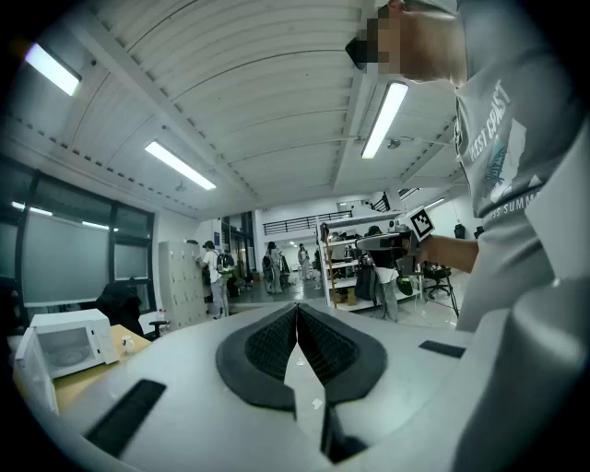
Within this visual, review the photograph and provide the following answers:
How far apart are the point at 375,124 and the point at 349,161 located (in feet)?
3.946

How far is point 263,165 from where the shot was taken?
2.208 metres

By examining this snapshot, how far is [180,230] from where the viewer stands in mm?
2853

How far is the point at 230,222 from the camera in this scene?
462.3 centimetres

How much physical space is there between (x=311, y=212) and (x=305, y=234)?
0.829 metres

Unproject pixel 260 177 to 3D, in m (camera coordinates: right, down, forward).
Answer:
(-0.682, -1.140, 2.541)

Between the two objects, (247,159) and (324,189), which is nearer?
(247,159)

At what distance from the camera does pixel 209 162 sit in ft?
5.306

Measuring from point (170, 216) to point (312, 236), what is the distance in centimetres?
415.7

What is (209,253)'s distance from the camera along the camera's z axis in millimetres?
2534

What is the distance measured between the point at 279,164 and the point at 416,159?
2906 mm

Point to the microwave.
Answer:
(67, 342)

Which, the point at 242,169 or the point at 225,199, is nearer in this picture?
the point at 242,169

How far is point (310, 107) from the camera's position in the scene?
1.259 metres

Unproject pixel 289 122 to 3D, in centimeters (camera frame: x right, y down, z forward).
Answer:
(-8.1, -141.6, 144.2)

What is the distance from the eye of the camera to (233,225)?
4706mm

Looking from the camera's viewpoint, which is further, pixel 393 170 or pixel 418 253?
pixel 393 170

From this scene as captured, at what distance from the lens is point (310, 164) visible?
237.5 cm
